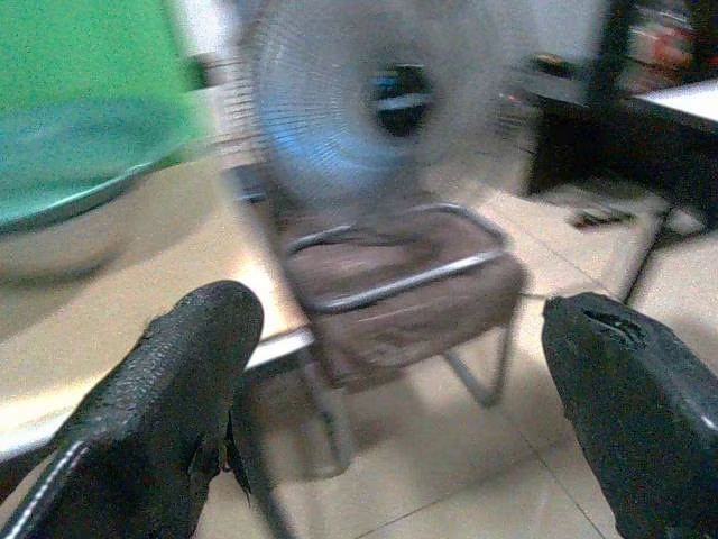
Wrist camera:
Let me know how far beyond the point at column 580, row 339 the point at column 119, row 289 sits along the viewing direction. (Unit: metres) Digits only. 0.232
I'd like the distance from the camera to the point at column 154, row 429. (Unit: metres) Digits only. 0.061
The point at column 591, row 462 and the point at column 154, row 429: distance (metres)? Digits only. 0.073
